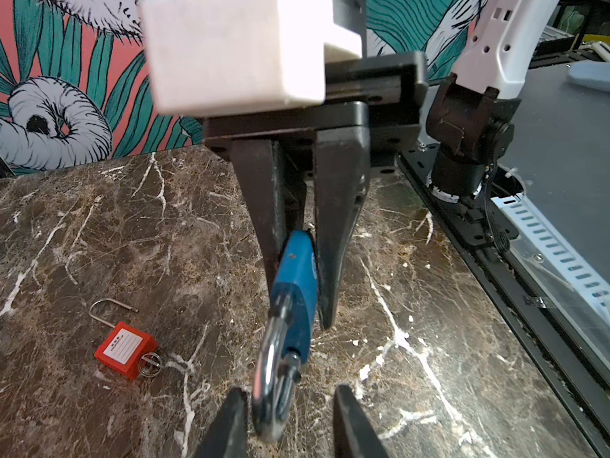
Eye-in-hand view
How much distance separates the camera from the point at column 179, row 404? (Unit: inches) Round it. Number only.
12
Which one is deeper in the image, the point at column 492, row 113 or the point at column 330, row 250?
point at column 492, row 113
What's the spatial distance between the point at column 23, row 384 and the point at column 541, row 389? (Unit: inches) Round it. Number only.
20
Is the camera closer to the point at column 23, row 384 than to the point at column 7, row 62? Reply YES or NO.
YES
What is the depth value of the point at column 541, row 389? (Unit: inches) Round it. Number only.
12
